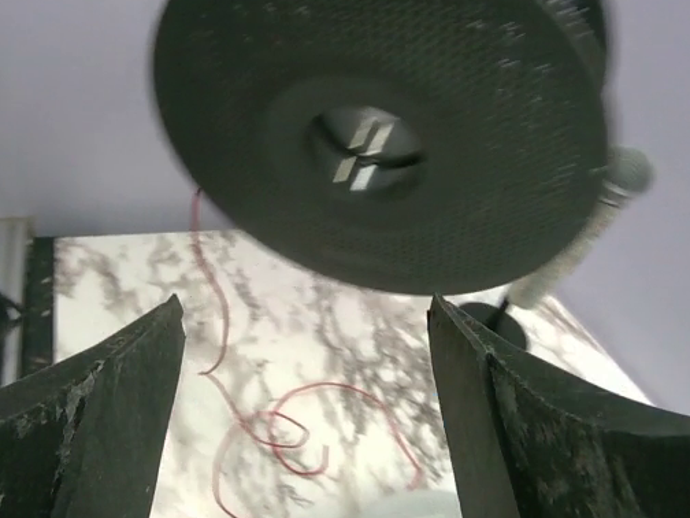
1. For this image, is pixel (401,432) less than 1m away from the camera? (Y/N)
Y
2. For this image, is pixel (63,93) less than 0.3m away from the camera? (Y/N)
N
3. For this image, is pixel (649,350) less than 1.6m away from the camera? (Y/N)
Y
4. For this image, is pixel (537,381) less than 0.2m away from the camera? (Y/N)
Y
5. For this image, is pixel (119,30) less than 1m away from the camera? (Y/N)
Y
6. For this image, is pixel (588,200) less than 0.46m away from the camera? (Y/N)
Y
